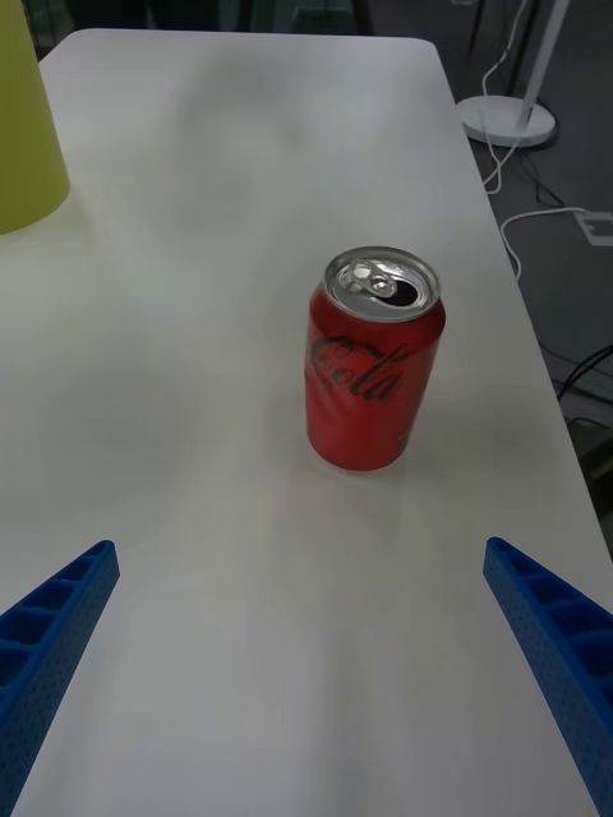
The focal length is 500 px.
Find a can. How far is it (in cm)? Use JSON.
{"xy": [372, 364], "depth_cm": 23.0}
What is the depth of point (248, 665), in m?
0.243
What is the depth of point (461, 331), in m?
0.394
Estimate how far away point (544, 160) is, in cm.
223.6
